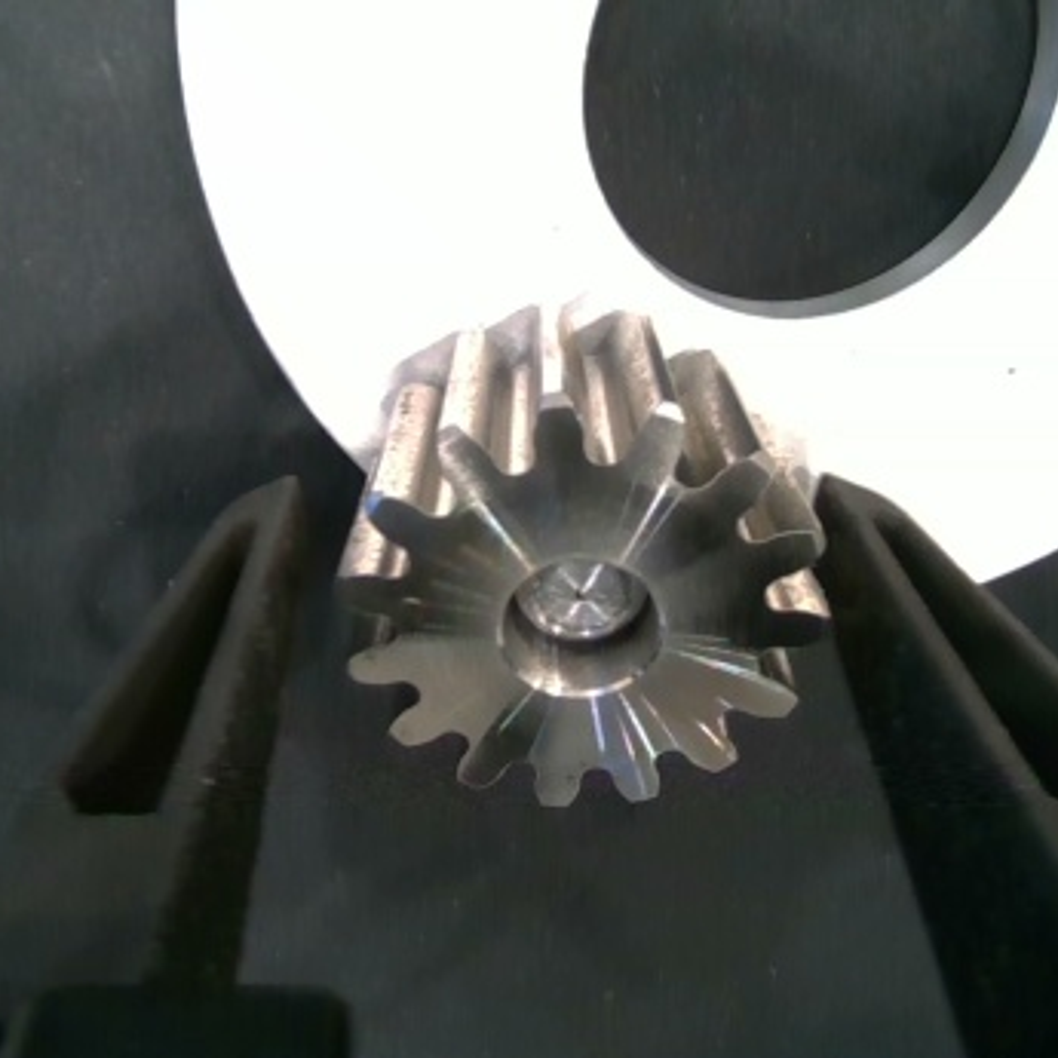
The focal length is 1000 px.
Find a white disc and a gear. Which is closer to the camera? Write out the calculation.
White disc: at (1025, 372), depth ≈ 12.0 cm
Gear: at (584, 538), depth ≈ 10.0 cm
Comparison: 10.0 < 12.0
Closer: gear
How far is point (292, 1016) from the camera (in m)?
0.061
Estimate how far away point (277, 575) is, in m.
0.109
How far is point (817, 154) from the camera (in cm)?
11.4
